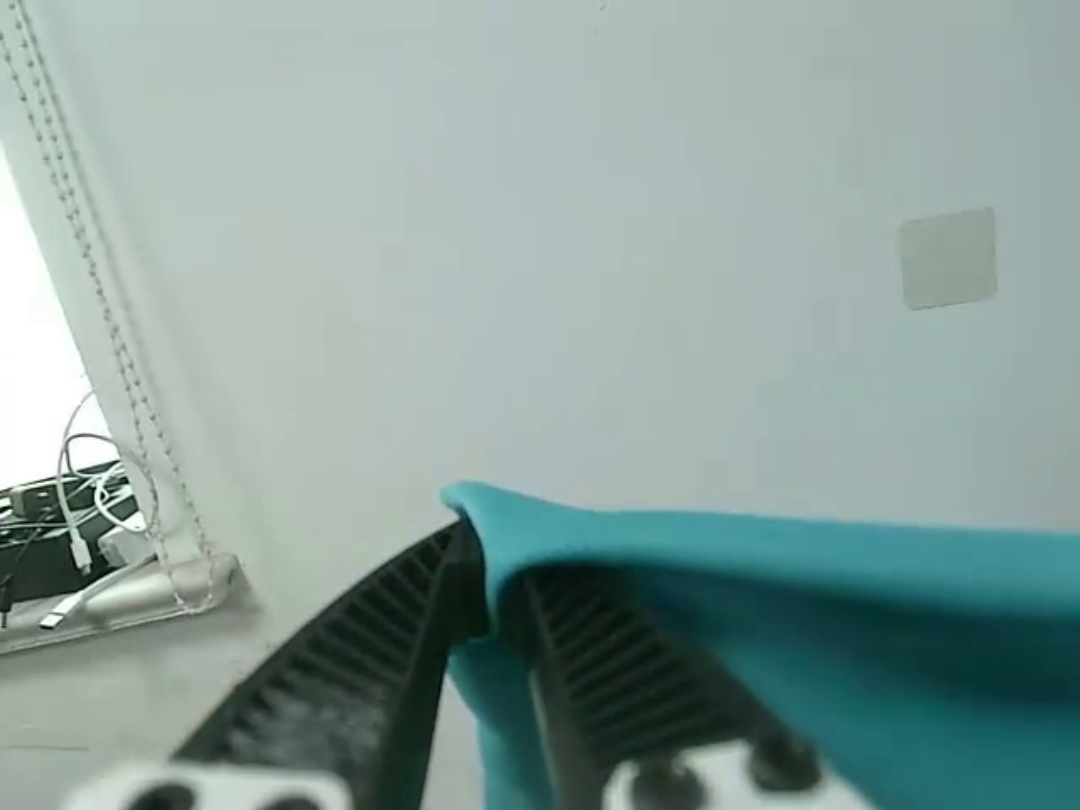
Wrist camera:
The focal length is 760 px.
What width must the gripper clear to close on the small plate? 0.062 m
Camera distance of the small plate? 0.527 m
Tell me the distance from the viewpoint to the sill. 0.609 m
